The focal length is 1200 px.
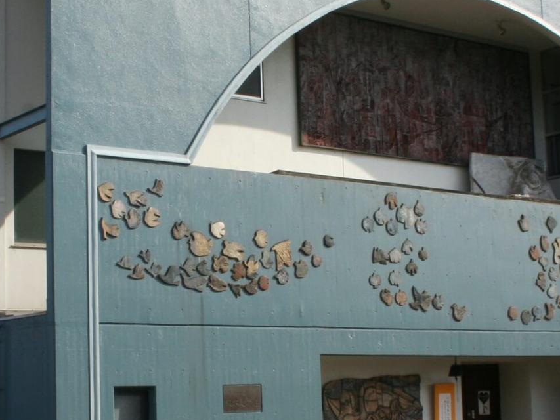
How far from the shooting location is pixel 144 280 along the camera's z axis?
15.7 metres

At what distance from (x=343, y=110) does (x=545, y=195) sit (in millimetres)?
4486

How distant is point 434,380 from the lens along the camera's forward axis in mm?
20662

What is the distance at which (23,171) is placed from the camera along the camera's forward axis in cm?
1706

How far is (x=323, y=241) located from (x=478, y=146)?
6070 mm

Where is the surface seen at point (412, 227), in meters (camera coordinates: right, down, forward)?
(2.05, 0.27, 19.11)

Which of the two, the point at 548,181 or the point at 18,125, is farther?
the point at 548,181

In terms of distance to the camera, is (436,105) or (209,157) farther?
(436,105)

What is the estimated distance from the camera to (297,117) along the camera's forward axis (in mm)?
20202

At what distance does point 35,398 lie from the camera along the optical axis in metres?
15.0

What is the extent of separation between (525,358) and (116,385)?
340 inches

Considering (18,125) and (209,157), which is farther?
(209,157)

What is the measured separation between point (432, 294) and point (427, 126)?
13.6 feet

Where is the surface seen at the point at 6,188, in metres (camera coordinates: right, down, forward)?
(-3.80, -0.30, 16.45)

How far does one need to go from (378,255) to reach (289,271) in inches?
73.8

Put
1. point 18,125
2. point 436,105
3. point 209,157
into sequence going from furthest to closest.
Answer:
point 436,105 > point 209,157 > point 18,125

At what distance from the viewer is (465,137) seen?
22.7 metres

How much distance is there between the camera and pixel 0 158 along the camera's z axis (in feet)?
53.7

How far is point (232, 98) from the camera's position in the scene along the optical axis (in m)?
19.0

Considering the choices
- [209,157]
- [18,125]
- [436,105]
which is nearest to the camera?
[18,125]

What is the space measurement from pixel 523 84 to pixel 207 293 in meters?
10.1

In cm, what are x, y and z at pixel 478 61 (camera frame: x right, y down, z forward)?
(373, -282, 2314)

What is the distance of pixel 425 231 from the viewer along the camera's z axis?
19.3m
